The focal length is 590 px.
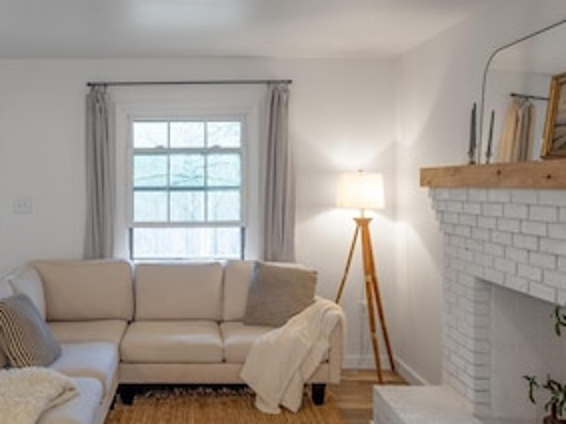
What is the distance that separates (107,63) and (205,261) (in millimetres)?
1785

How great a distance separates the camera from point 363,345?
4886 millimetres

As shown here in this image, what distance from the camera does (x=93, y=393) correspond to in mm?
2846

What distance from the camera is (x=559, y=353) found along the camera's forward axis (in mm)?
3167

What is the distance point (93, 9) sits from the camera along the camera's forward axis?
3.25m

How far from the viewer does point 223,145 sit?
4.77 meters

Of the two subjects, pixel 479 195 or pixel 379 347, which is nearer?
pixel 479 195

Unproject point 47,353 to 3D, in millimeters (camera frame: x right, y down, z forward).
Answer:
(-1309, 779, 3084)

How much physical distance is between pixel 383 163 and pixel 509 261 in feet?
6.78

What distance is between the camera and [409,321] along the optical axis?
463 centimetres

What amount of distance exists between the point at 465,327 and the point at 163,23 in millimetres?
2508

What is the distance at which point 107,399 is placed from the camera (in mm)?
3226

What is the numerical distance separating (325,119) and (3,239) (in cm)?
278

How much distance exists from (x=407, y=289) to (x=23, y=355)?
2886 mm

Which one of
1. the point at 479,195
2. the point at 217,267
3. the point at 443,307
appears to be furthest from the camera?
the point at 217,267

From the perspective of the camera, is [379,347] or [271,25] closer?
[271,25]

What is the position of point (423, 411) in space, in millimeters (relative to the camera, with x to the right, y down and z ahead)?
(723, 1064, 3286)

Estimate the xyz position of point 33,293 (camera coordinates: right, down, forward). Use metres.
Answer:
(-1.72, 0.56, 3.82)

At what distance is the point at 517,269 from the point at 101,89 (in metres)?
3.24

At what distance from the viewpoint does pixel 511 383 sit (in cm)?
327

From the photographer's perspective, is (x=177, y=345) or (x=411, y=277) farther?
(x=411, y=277)

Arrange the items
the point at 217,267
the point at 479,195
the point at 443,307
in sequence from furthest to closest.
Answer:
the point at 217,267 > the point at 443,307 > the point at 479,195

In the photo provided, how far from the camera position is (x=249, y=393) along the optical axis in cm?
409
